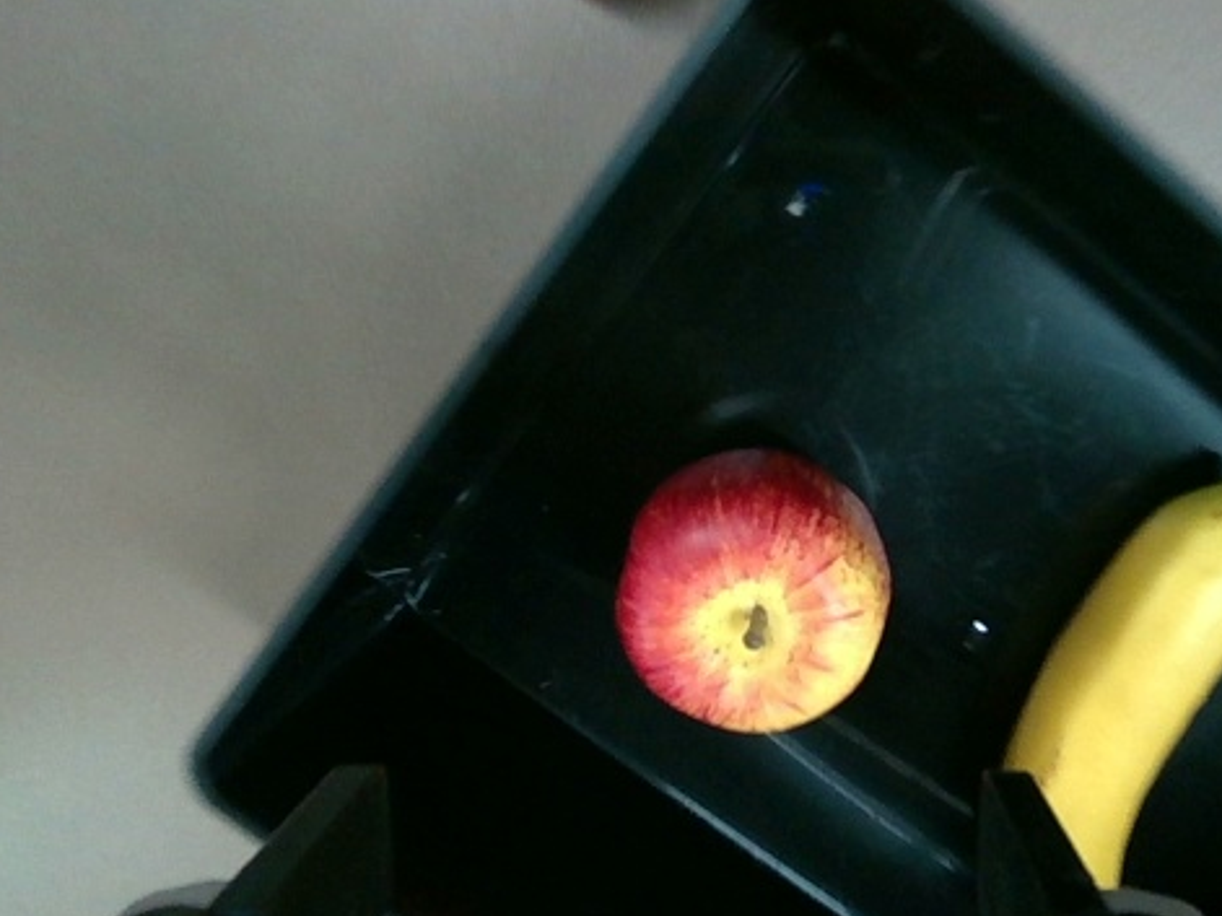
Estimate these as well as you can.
Determine whether the apple is narrower than 6 inches. Yes or no?
Answer:
yes
What is the distance between the camera and the banana? (in inches)
Answer:
10.8 inches
Give the 3D distance separating the apple at pixel [753, 592] and the banana at pixel [1153, 647]. (in inches)
Answer:
4.5 inches
Guess how far the apple is from the lens. (in inches)
Answer:
9.7 inches
